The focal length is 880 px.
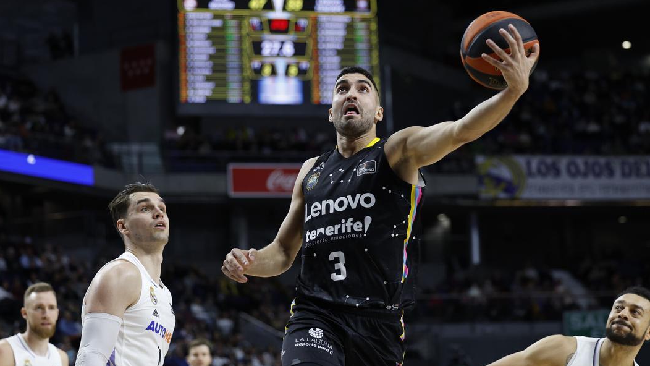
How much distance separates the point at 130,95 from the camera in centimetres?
2699

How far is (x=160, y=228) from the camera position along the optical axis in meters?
4.88

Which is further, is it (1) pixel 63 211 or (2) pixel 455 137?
(1) pixel 63 211

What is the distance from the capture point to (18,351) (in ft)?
22.8

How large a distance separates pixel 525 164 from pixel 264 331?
9.57 metres

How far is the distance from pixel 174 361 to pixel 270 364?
10.4 ft

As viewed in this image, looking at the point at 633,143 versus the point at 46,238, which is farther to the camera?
the point at 633,143

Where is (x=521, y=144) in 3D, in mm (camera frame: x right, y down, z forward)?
(5734, -1125, 25666)

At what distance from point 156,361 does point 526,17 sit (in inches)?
1082

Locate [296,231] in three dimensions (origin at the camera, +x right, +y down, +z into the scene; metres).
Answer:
(-0.16, 0.27, 4.95)

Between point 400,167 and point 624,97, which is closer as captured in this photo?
point 400,167

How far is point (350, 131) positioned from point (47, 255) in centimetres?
1602

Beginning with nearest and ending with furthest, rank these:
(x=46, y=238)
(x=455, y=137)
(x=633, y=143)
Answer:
1. (x=455, y=137)
2. (x=46, y=238)
3. (x=633, y=143)

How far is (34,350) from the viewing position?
23.2 feet

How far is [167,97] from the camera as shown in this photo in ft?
87.6

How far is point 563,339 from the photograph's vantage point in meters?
5.59

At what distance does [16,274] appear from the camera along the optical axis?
17.8 meters

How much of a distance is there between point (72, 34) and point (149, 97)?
15.1ft

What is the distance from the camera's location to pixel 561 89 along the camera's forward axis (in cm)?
2886

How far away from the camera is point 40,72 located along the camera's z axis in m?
28.0

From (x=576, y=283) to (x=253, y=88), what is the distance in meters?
11.4

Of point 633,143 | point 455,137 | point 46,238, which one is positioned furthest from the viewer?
point 633,143

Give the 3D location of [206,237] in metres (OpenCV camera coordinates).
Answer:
(-3.69, 1.68, 27.24)
